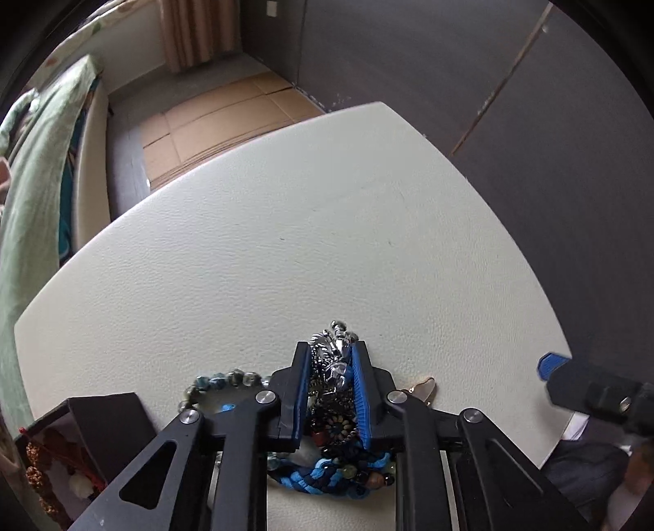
Input: Where in the image can you see a white table? Answer n/a if you can't see it.
Output: (286, 229)
Input: Work out which of point (182, 382) and point (215, 83) is closer to the camera.
Output: Point (182, 382)
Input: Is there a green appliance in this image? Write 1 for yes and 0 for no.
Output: 0
